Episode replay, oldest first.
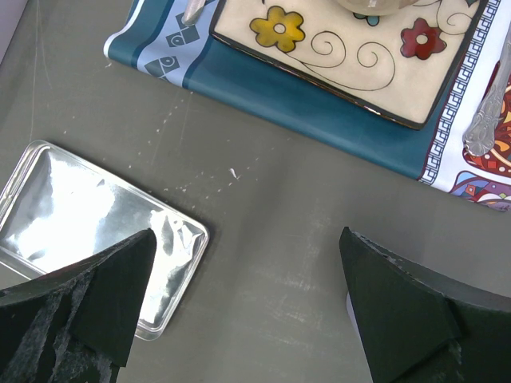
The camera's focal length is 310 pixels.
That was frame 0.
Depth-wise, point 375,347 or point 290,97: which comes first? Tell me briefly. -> Looks like point 375,347.
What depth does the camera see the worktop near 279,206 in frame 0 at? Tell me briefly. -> Its depth is about 29.4 cm.
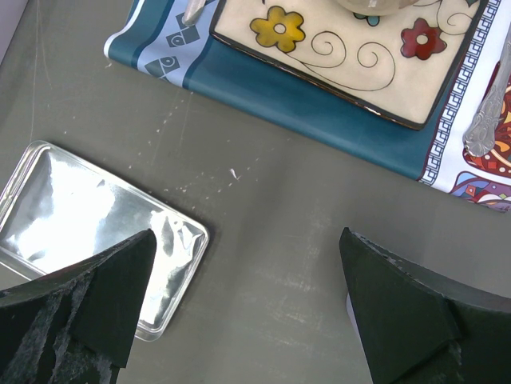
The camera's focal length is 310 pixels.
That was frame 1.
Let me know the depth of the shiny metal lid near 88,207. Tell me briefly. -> It's roughly 29.6 cm from the lens.
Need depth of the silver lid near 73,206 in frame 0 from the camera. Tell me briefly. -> It's roughly 29.7 cm from the lens.
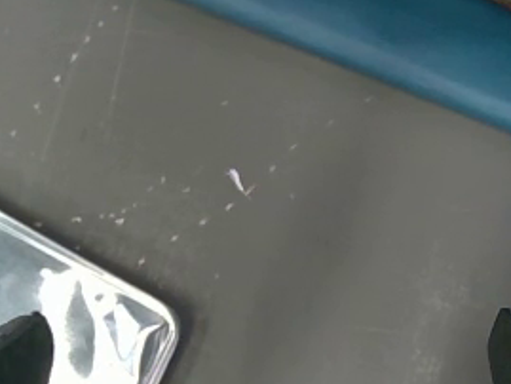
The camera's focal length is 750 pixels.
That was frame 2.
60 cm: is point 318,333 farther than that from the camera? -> No.
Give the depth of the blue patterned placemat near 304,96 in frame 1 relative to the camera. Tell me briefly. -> Looks like 28.8 cm.
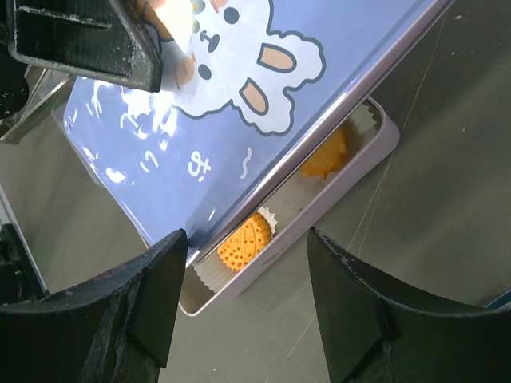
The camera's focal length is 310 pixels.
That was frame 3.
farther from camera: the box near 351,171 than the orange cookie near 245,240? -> No.
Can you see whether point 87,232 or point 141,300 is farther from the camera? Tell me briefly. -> Point 87,232 is further.
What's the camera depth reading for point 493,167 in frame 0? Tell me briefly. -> Depth: 28.1 cm.
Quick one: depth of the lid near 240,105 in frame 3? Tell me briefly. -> Estimated at 12.7 cm.
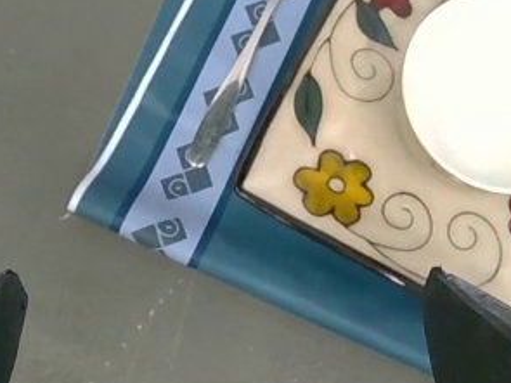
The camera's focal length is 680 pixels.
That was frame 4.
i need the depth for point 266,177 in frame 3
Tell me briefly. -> Depth: 12.5 cm.
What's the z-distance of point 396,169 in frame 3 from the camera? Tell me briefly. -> Roughly 19.8 cm from the viewpoint.
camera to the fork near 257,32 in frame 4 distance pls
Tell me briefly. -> Roughly 43.8 cm.
